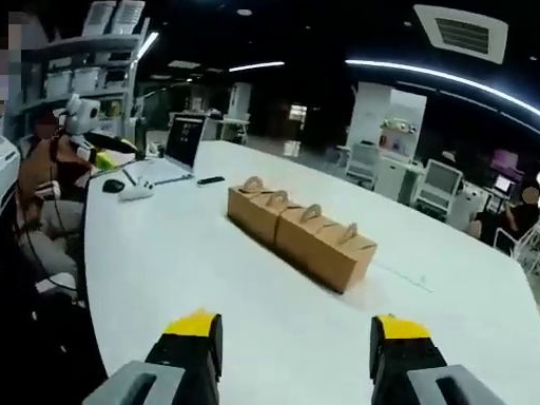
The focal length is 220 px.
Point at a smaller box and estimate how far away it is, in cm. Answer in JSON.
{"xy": [341, 254], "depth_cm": 37.9}
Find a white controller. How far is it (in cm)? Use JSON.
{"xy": [139, 191], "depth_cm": 58.0}
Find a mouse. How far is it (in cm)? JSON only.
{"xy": [114, 186], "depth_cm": 59.2}
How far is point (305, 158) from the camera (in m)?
5.148
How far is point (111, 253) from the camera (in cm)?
34.6
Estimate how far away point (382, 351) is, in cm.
7.6
